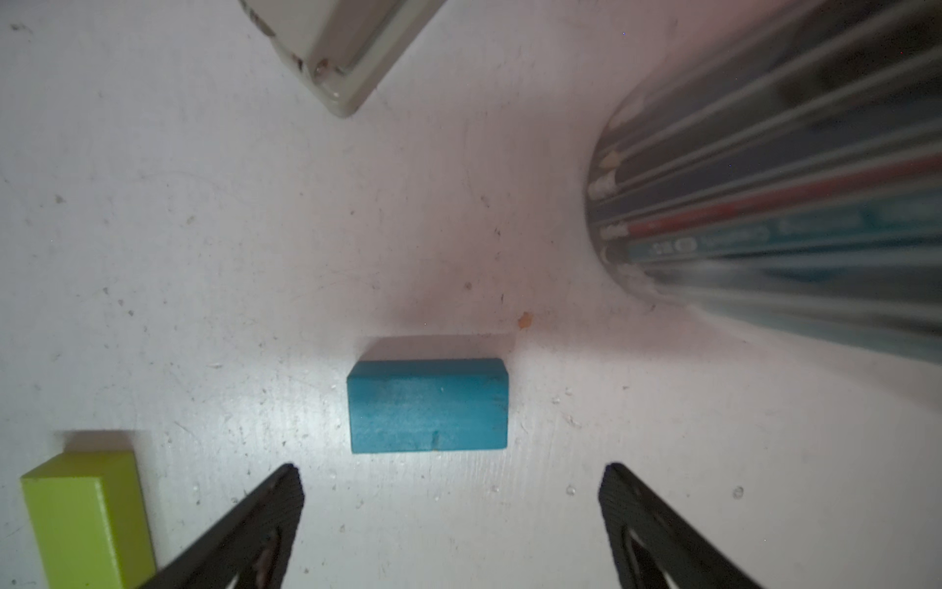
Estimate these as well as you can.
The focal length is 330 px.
### How far ahead, along the approach direction, is the blue block from the gripper fingers (cm)? Round it.
Still 3 cm.

### What left-right shift would put the TCP in line with the blue block (cm)? Round it.
From here, 1 cm left.

